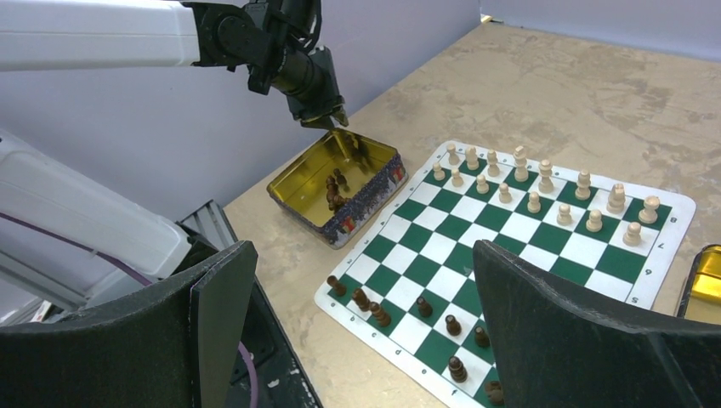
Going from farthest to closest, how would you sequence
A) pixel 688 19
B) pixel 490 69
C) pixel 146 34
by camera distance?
pixel 490 69
pixel 688 19
pixel 146 34

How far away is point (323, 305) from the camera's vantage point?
1.606 feet

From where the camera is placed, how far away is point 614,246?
40.1 cm

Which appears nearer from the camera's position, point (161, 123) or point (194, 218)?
point (161, 123)

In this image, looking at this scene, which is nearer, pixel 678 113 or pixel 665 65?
pixel 678 113

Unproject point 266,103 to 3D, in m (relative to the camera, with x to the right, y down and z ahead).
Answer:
(-0.193, -0.204, 0.704)

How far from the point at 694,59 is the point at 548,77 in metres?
0.19

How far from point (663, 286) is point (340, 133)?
491 mm

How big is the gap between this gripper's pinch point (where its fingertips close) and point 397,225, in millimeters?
384

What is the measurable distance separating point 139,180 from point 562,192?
681mm

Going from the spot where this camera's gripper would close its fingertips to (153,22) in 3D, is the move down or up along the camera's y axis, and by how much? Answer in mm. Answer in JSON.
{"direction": "up", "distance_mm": 181}

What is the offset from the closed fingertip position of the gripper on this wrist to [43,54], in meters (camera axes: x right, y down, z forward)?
(-0.252, -0.137, 0.136)

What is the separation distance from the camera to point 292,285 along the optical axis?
53.2 centimetres

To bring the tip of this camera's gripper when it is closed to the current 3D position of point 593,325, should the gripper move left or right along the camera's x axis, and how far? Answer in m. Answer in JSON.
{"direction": "right", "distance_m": 0.045}

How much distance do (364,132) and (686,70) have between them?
0.51 metres

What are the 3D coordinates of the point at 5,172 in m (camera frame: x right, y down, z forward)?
(-0.290, -0.030, 0.292)

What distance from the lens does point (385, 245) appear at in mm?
516

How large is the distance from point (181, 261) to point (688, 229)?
54.7 cm

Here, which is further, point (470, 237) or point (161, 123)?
point (161, 123)

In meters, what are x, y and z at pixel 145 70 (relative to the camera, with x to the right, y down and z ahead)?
(-0.350, -0.221, 0.578)

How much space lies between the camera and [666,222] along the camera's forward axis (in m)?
0.40

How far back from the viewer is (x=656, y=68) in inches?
21.71

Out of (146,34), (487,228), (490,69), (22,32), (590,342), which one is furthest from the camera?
(490,69)

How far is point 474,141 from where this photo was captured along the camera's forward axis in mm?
587

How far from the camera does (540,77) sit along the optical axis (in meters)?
0.63

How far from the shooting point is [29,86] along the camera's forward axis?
51.3 centimetres

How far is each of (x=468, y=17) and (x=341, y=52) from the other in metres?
0.34
